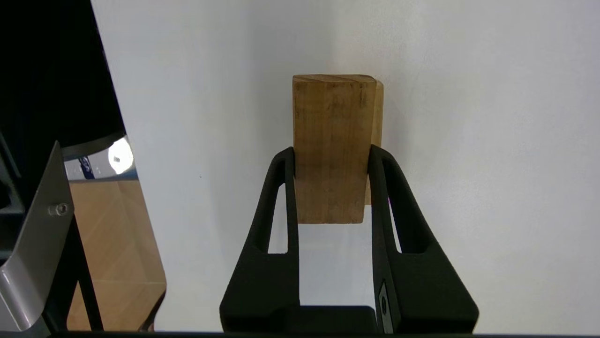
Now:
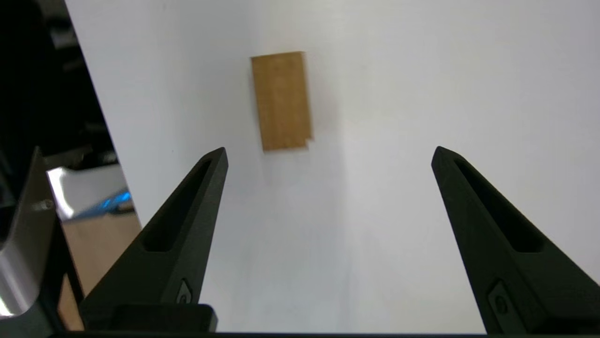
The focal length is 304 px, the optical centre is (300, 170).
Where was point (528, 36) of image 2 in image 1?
out of view
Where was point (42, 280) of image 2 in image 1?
[50, 292]
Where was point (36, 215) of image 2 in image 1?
[47, 221]
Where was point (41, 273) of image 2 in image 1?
[48, 284]
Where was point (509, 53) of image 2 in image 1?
out of view
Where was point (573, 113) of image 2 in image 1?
out of view
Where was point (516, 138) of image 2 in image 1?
out of view
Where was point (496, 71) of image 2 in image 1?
out of view
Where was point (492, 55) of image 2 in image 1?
out of view
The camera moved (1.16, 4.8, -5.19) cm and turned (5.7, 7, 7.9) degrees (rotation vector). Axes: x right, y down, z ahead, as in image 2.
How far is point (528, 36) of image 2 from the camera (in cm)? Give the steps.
Match in image 1: out of view, so can't triangulate
Depth by eye ≈ 27.5 cm
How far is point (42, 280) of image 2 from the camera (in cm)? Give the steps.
Match in image 1: (50, 292)
Lens distortion: small
Without the rotation = (50, 292) rotated by (-5.7, -7, -7.9) degrees = (-11, 389)
Shift in y = 389 - 280 = 109 px
Pixels from centre = 389 - 170 = 219 px
Depth = (focal length · move down - pixels from centre · move ahead) / shift = (304 · 4.8 - 219 · (-5.19)) / 109 = (1459.2 - (-1136.61)) / 109 = 2595.81 / 109 = 23.8 cm
